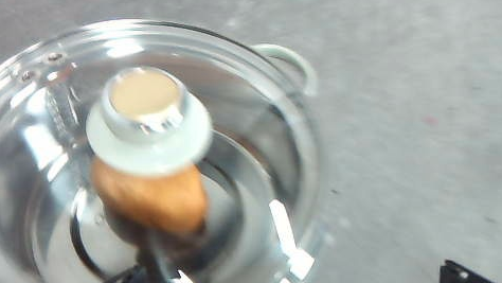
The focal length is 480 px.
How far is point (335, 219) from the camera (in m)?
0.472
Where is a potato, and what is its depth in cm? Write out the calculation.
Location: (149, 197)
Edges: (100, 195), (207, 203)
Apparent span = √((207 − 100)² + (203 − 195)²) = 107 px
Physical span ≈ 7.9 cm
Depth = focal length × physical span ÷ apparent span = 480 × 7.9 ÷ 107 = 35.4 cm
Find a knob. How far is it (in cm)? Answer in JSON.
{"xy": [147, 119], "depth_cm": 26.4}
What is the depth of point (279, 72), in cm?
37.5
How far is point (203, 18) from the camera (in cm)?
57.8
